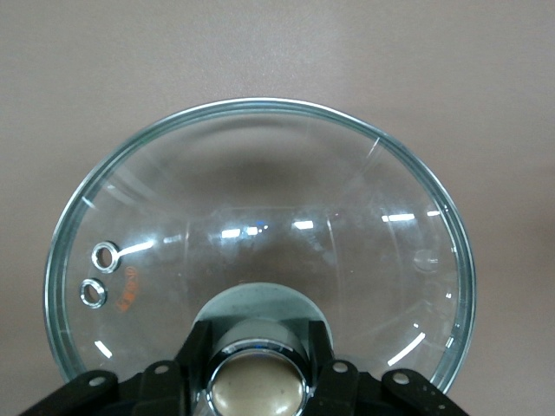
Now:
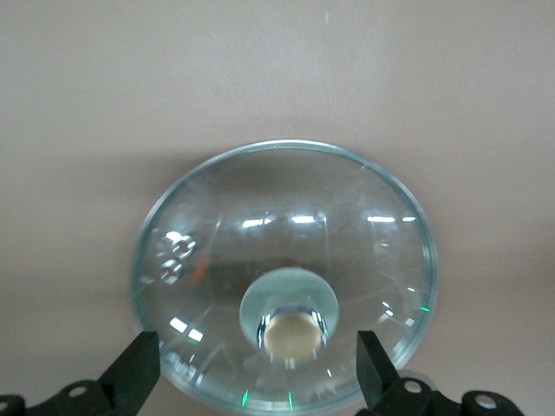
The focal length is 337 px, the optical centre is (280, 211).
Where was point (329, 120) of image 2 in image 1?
[283, 76]
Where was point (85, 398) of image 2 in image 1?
on the gripper
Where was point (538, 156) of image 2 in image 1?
[525, 98]
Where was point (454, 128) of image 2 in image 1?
[426, 74]
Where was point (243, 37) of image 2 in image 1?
out of view
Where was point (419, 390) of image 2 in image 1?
on the gripper
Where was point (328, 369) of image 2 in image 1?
hidden
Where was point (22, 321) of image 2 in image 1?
out of view
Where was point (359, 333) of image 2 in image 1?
on the gripper
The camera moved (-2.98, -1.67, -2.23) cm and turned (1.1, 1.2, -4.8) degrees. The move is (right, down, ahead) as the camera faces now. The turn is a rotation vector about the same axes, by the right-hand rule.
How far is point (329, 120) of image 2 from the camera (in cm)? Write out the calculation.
Same point in image 1: (283, 76)
Lens distortion: small
Corrected for the turn = (283, 76) rotated by (-1.1, -1.2, 4.8) degrees = (287, 84)
Shift in x = 287 − 329 = -42 px
Pixels from centre = 287 − 280 = 7 px
Depth = (focal length × move right − pixels from centre × move ahead) / shift = (337 × (-2.98) − 7 × (-2.23)) / (-42) = (-1004.26 − (-15.61)) / (-42) = -988.65 / (-42) = 23.5 cm
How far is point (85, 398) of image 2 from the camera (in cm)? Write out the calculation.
Same point in image 1: it moves with the camera, so can't triangulate
Depth ≈ 10.0 cm
